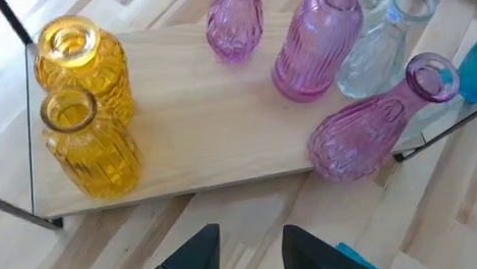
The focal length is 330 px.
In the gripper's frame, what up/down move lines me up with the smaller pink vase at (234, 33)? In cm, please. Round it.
8 centimetres up
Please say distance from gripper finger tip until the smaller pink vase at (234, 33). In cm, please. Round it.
approximately 26 centimetres
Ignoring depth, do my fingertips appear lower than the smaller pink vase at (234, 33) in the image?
yes
